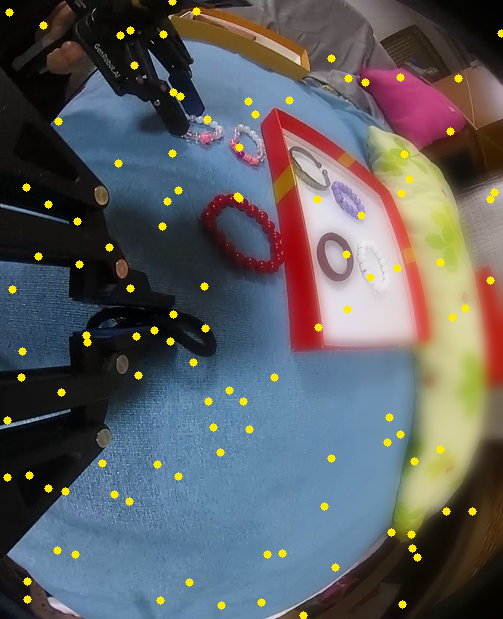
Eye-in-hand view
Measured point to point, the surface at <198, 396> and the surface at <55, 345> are 8.4 centimetres apart.
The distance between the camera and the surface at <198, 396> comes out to 12.8 centimetres.
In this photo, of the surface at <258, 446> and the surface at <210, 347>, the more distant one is the surface at <258, 446>.
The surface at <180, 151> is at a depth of 15.6 centimetres.
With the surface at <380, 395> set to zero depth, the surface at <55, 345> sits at -12.2 centimetres.
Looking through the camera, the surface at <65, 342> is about 10.1 centimetres away.
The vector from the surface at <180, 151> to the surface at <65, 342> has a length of 16.1 centimetres.
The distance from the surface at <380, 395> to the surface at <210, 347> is 22.2 centimetres.
